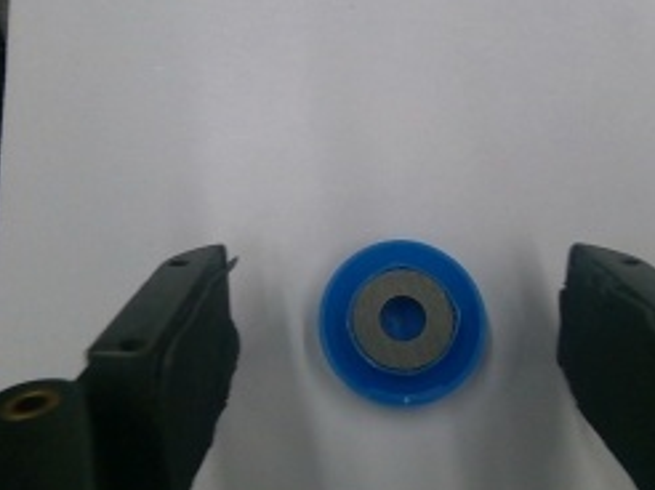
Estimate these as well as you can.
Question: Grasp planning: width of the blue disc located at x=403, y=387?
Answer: 2.8 cm

